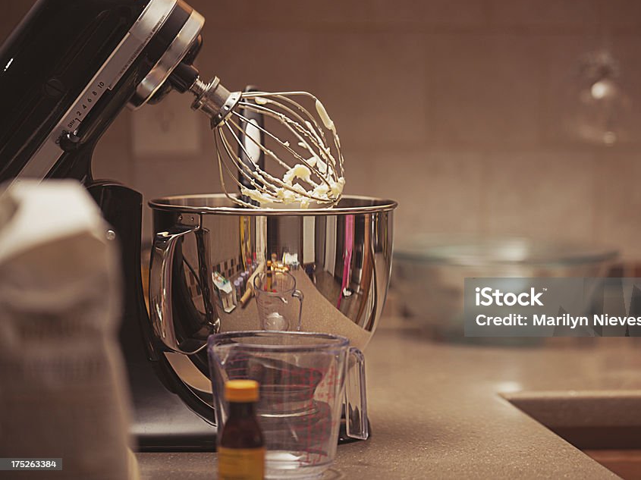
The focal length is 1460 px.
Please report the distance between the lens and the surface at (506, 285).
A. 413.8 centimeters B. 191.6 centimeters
B. 191.6 centimeters
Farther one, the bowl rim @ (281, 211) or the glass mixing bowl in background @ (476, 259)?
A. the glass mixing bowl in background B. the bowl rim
A. the glass mixing bowl in background
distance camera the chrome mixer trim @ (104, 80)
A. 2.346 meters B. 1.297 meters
B. 1.297 meters
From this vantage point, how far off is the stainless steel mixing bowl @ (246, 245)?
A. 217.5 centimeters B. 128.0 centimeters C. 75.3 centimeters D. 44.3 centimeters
B. 128.0 centimeters
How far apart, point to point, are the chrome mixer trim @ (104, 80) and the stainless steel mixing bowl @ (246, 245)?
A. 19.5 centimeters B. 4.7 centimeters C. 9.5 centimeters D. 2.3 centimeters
A. 19.5 centimeters
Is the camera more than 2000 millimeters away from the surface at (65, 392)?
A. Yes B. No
B. No
